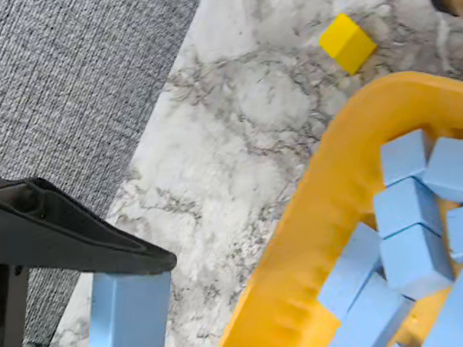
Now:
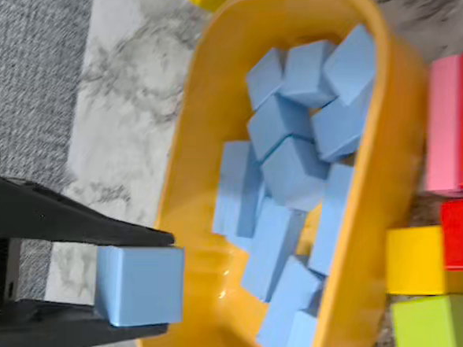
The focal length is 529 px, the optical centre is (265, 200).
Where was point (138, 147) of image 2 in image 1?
[222, 170]
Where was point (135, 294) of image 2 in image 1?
moved
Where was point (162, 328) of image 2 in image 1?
moved
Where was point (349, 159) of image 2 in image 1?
out of view
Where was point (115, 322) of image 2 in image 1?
moved
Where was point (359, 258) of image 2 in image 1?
out of view
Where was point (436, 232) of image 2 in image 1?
out of view
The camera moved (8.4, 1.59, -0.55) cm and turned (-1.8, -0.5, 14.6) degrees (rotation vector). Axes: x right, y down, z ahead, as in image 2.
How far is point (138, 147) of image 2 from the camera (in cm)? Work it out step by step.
In image 1: (222, 170)
Lens distortion: small
Corrected for the turn = (222, 170) rotated by (1.8, 0.5, -14.6) degrees = (218, 165)
Shift in x = 218 − 138 = 80 px
Pixels from centre = 218 − 265 = -47 px
Depth = (focal length × move right − pixels from centre × move ahead) / shift = (529 × 8.4 − (-47) × (-0.55)) / 80 = (4443.6 − 25.85) / 80 = 4417.75 / 80 = 55.2 cm
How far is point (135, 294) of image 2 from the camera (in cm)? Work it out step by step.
In image 1: it moved, so can't triangulate
Estimated depth ≈ 21.5 cm
